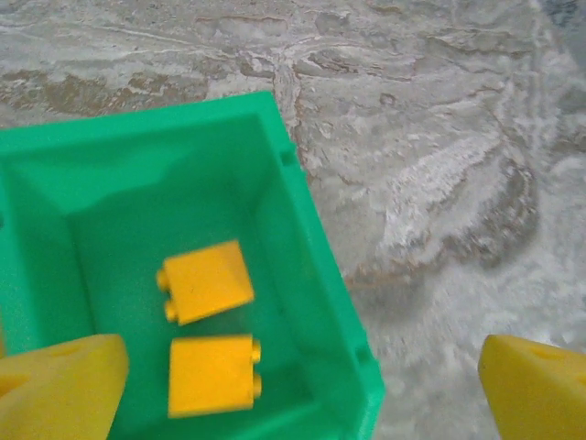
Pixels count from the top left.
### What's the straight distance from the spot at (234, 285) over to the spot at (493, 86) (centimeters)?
Estimated: 29.3 centimeters.

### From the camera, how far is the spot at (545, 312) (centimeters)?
About 27.0 centimeters.

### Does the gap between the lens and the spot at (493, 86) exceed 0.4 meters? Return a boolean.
false

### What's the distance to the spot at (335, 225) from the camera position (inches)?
9.6 inches, roughly.

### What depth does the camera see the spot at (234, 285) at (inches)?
Somewhere near 7.2 inches.

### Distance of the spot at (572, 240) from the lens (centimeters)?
29.6 centimeters.

